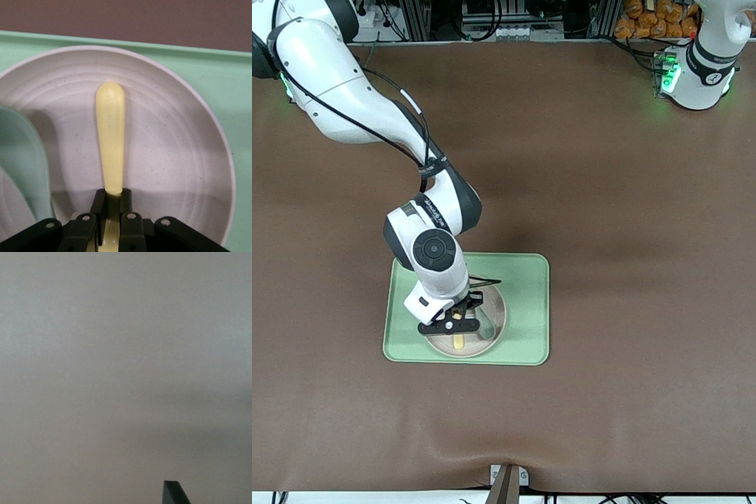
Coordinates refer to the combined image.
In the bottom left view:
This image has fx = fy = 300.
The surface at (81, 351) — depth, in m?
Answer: 0.582 m
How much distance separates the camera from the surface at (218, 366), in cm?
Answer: 60.3 cm
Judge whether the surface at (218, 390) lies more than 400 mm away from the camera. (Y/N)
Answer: Y
